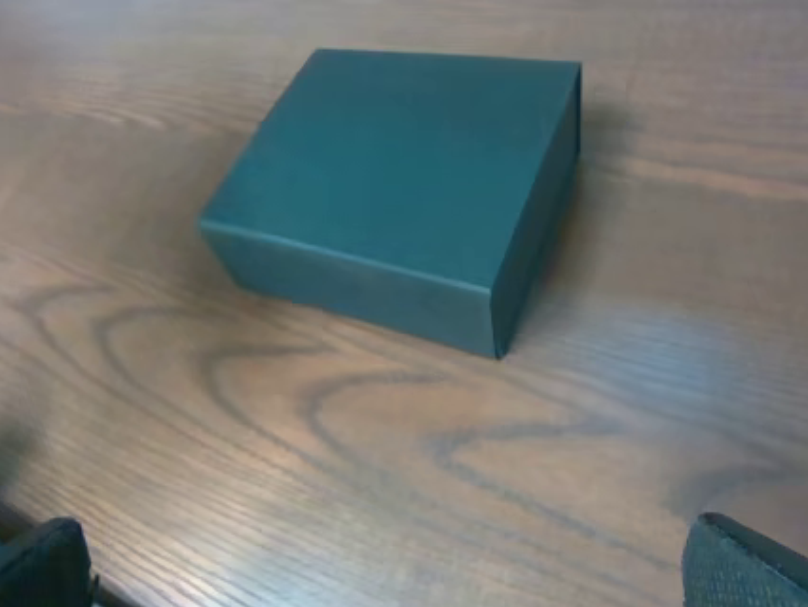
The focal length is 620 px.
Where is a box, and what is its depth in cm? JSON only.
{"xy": [385, 207], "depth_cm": 36.3}
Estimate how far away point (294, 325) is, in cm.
45.1
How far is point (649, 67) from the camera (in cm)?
47.9
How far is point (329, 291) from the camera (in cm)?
40.1
